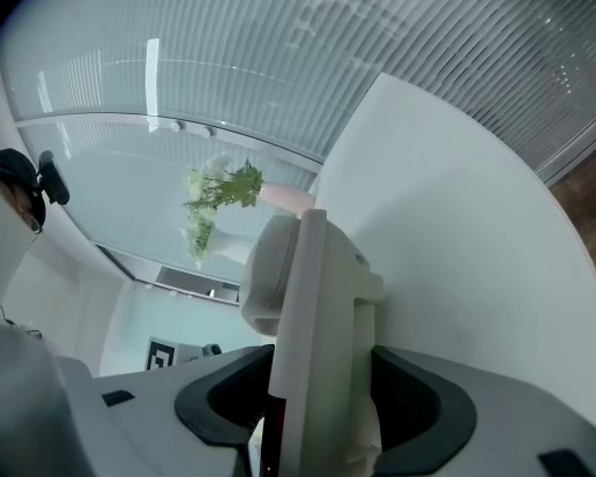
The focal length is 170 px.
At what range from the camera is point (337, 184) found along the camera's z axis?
11.76 inches

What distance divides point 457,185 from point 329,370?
0.406 ft

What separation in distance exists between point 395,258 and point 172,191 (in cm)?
74.7

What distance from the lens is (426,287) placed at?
0.083 m

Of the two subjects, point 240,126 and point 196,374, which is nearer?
point 196,374

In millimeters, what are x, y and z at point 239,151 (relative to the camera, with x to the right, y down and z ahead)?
(-168, -245, 473)

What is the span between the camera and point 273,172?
0.512 meters

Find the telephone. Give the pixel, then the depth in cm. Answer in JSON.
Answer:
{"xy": [308, 344], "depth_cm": 6.6}

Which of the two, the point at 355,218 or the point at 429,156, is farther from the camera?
the point at 355,218

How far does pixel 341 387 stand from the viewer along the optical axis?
0.210 feet

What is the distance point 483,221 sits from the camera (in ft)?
0.190

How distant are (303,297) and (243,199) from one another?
0.363m

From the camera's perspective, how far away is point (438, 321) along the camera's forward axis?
0.221 feet

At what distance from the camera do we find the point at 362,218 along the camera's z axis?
0.186 meters

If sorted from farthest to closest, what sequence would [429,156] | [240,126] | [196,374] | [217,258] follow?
[217,258] > [240,126] > [429,156] > [196,374]

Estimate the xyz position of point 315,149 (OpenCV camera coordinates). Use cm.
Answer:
(4.4, -24.2, 45.2)

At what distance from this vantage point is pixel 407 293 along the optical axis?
0.314 ft

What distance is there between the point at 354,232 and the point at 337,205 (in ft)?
0.290
